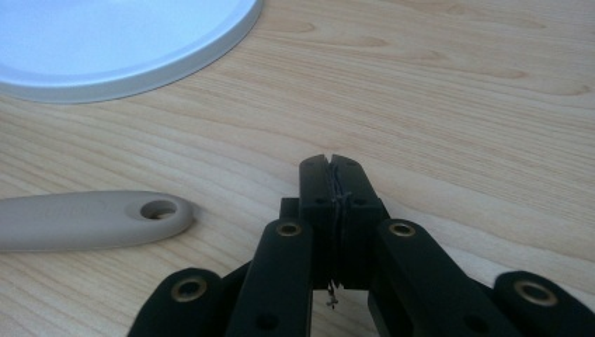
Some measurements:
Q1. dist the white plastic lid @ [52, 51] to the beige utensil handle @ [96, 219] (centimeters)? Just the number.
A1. 13.6

